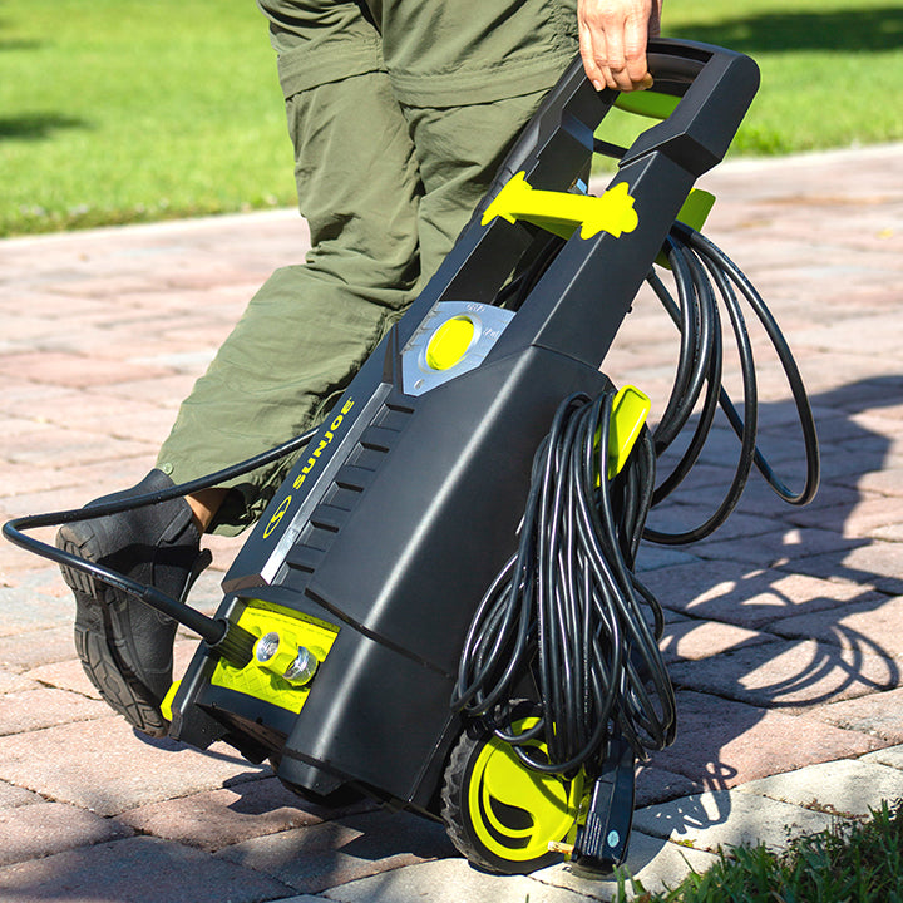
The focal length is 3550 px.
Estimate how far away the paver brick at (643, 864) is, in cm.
339.2
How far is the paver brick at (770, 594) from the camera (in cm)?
417.5
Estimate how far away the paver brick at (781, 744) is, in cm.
366.8
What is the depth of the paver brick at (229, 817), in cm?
352.9
